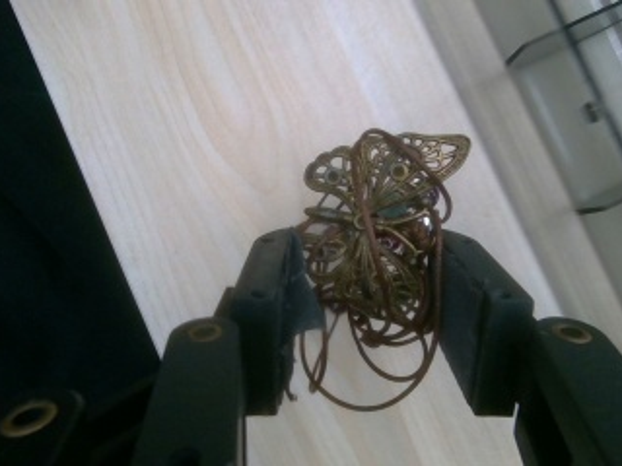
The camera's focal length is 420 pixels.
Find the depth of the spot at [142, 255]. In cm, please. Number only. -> 16.0
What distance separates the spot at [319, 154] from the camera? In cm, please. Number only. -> 16.0
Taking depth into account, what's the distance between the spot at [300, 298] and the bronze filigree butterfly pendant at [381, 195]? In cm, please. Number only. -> 3.1
